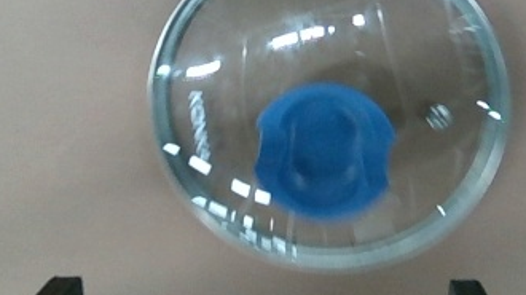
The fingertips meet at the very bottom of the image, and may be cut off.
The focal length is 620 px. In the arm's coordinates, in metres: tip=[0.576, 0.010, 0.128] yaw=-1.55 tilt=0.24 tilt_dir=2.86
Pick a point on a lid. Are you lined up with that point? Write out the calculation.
Lid: at (329, 82)
Going straight down, the gripper lands at: (303, 109)
Offset right in the picture: about 0.011 m
Offset up in the picture: about 0.007 m
Picture right, in the arm's axes = (cos(yaw), sin(yaw)) = (cos(-1.55), sin(-1.55)) = (0.021, -1.000)
Picture up, in the arm's axes = (-sin(yaw), cos(yaw)) = (1.000, 0.021)
Move = offset right * picture right + offset up * picture up = 0.011 * (0.021, -1.000) + 0.007 * (1.000, 0.021) = (0.007, -0.011) m
Goal = tip + move = (0.576, 0.010) + (0.007, -0.011) = (0.583, -0.001) m
Distance to move = sqrt(0.007^2 + (-0.011)^2) = 0.013 m
Lined up (within 0.02 m)? 0.013 < 0.02, so yes
